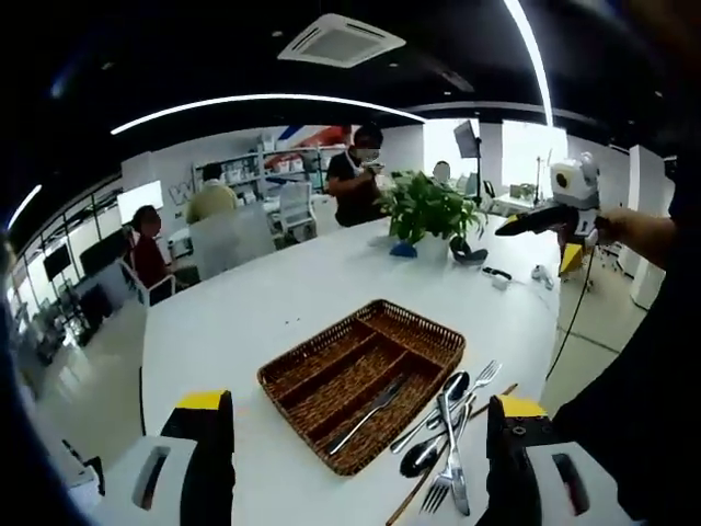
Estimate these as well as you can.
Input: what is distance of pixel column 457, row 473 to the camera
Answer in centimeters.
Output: It's about 23.9cm away.
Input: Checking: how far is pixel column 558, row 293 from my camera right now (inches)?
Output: Around 24.5in.
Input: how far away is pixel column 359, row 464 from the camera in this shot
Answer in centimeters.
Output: About 26.4cm from the camera.
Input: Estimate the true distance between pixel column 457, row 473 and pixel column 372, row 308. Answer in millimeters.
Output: Approximately 429mm.
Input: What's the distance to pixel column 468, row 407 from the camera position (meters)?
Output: Estimated at 0.344m.
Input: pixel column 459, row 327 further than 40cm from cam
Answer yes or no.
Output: yes
